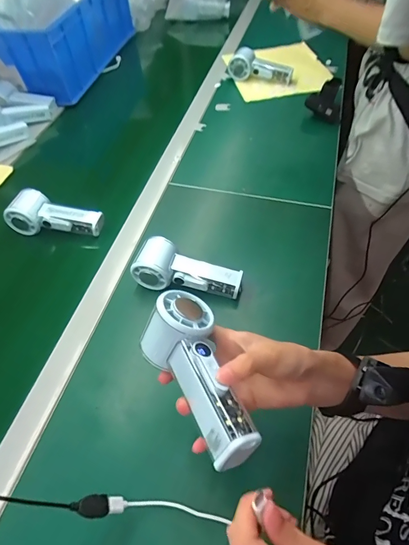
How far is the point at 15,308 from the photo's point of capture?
0.825 metres

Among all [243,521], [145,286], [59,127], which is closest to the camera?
[243,521]

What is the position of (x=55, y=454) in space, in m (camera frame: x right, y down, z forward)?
(-0.170, 0.208, 0.414)

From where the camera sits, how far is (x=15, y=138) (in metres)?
0.796

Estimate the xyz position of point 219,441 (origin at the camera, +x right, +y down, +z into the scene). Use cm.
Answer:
(1.1, 12.2, 26.3)

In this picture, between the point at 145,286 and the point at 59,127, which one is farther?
the point at 59,127

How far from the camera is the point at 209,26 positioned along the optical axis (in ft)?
4.430

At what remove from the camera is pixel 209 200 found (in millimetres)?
678

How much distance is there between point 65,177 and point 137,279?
0.764 m

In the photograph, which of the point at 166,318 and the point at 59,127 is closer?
the point at 166,318

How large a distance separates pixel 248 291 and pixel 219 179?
487 millimetres

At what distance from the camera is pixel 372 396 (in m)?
0.315

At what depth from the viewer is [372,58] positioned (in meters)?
0.645

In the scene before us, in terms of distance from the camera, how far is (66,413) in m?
0.432

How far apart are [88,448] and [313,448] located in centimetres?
31.7

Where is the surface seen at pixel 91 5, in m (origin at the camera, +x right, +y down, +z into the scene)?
(-0.293, -0.695, 0.942)

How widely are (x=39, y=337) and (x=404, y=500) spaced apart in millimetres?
779

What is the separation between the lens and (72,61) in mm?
878

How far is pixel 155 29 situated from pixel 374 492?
1.503 m

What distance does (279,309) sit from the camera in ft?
1.733

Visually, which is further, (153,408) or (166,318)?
(153,408)

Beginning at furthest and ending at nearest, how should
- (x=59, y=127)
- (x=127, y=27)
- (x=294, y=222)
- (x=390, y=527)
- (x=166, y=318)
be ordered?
1. (x=127, y=27)
2. (x=59, y=127)
3. (x=294, y=222)
4. (x=390, y=527)
5. (x=166, y=318)

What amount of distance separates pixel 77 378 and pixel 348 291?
748mm
